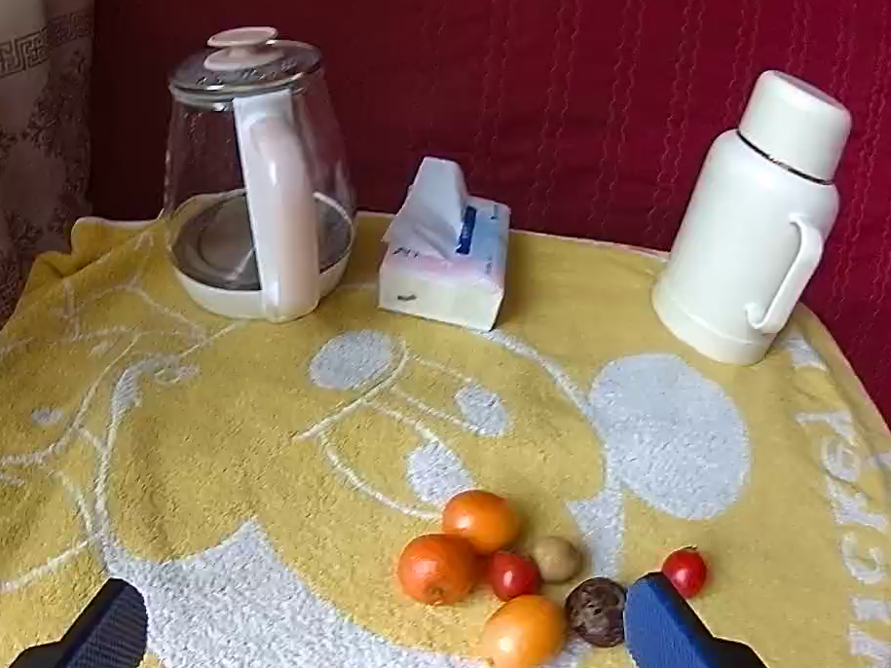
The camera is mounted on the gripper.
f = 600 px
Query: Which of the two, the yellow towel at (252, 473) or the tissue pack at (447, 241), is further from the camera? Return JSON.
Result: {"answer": "tissue pack"}
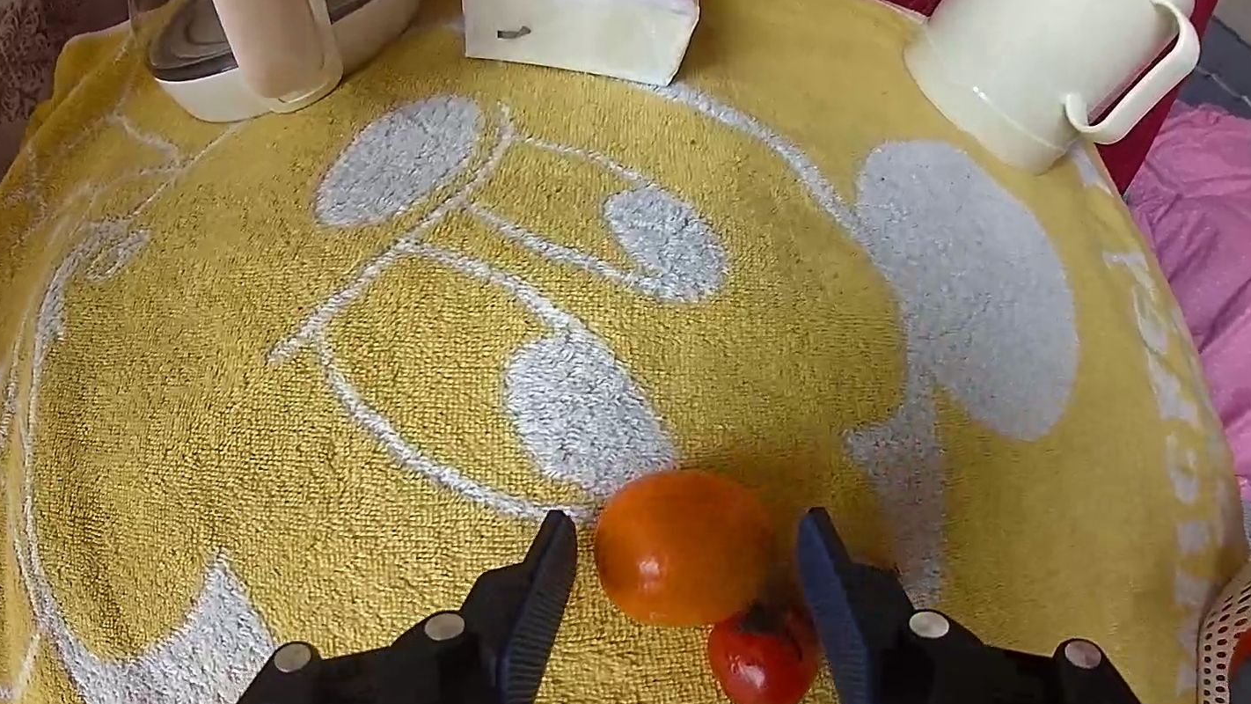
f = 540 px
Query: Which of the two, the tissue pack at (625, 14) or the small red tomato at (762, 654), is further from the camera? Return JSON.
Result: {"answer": "tissue pack"}
